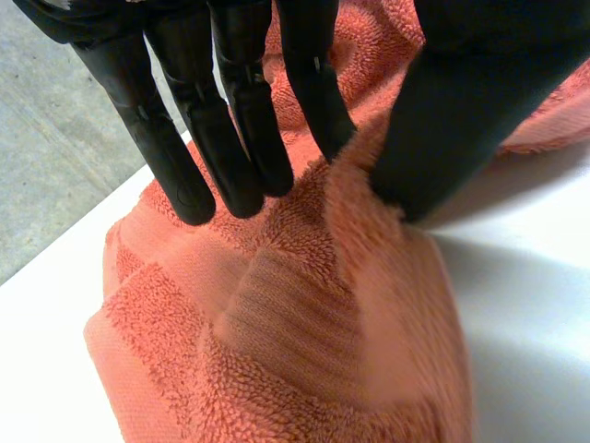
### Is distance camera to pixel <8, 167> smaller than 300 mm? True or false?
false

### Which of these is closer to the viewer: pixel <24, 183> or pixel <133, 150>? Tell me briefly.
The nearer one is pixel <24, 183>.

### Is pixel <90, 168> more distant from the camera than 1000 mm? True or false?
false

